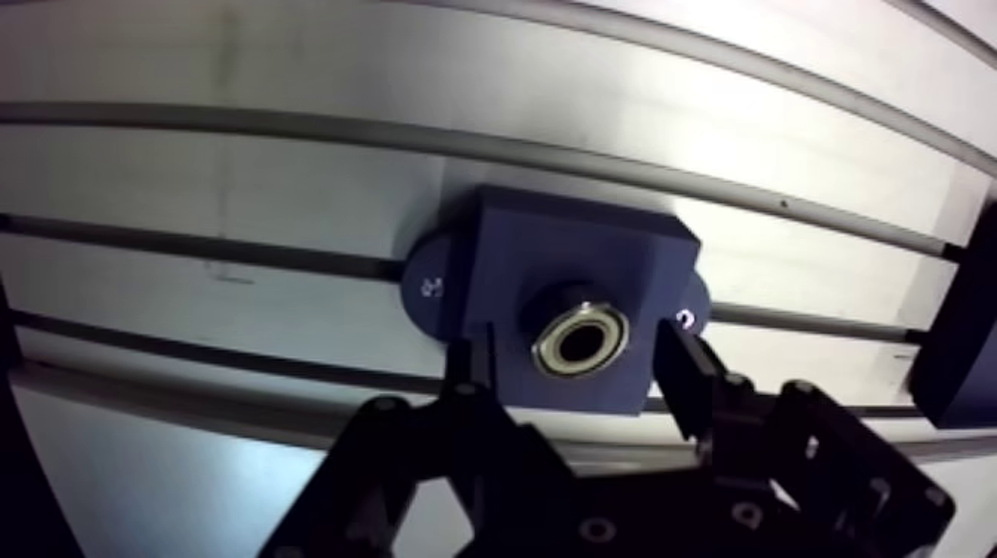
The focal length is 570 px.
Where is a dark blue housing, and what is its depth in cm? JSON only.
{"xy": [571, 260], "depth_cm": 18.1}
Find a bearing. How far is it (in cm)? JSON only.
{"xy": [582, 340], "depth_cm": 18.7}
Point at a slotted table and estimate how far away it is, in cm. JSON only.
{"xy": [297, 178], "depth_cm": 18.9}
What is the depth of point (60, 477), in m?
0.239
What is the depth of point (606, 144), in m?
0.188
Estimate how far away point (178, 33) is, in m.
0.162
